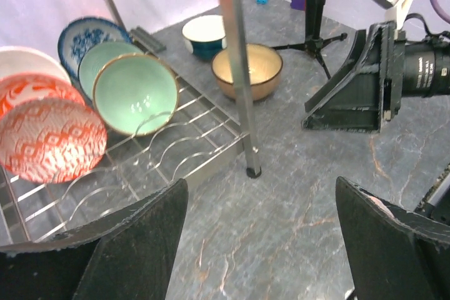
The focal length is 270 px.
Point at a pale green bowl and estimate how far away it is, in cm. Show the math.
Location: (135, 90)
Edges: (92, 94), (177, 94)
Apparent size = 177 - 92 = 85 px
True size ≈ 11.7 cm
Distance from the camera = focal length · true size / apparent size = 270 · 11.7 / 85 = 37.2 cm
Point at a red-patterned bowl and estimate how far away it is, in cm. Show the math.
Location: (50, 134)
Edges: (50, 98), (50, 182)
Apparent size = 182 - 98 = 84 px
True size ≈ 11.2 cm
Distance from the camera = focal length · true size / apparent size = 270 · 11.2 / 84 = 36.0 cm
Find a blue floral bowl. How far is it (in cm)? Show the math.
Location: (89, 30)
Edges: (60, 61), (113, 23)
Apparent size = √((113 - 60)² + (61 - 23)²) = 65 px
True size ≈ 11.1 cm
Distance from the camera = focal length · true size / apparent size = 270 · 11.1 / 65 = 46.1 cm
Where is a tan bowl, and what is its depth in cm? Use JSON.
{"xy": [264, 59], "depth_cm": 52.5}
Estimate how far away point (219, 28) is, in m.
0.606
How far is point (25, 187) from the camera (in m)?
0.407
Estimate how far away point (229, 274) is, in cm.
32.6
